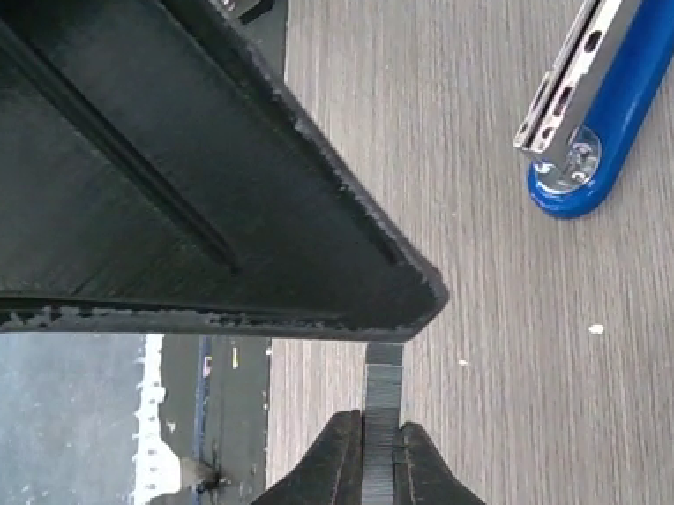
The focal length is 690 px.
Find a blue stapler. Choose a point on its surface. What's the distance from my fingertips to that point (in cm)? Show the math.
Where the fingertips would meet: pixel (376, 438), depth ≈ 14.9 cm
Blue stapler: pixel (591, 99), depth ≈ 25.9 cm
Ahead = object depth - fingertip depth = 25.9 - 14.9 = 11.0 cm
Right of the fingertips ≈ 7.9 cm
Down from the fingertips ≈ -11.4 cm
Total distance = sqrt(ahead^2 + right^2 + down^2) = sqrt(11.0^2 + 7.9^2 + (-11.4)^2) = 17.7 cm
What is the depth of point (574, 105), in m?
0.25
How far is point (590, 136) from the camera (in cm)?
26.8
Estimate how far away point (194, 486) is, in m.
0.40
